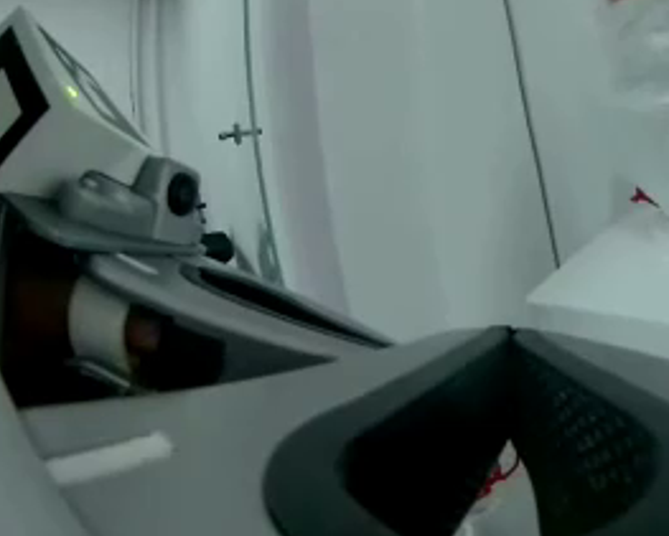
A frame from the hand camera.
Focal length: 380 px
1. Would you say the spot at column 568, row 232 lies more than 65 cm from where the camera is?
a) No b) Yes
a
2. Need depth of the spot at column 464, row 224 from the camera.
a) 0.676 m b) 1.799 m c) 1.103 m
a
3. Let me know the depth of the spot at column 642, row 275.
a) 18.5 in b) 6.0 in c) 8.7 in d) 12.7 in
c
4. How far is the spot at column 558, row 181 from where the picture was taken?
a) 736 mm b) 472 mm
b
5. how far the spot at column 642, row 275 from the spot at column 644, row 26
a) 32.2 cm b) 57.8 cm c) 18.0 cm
c
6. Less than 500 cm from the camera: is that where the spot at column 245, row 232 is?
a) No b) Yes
b
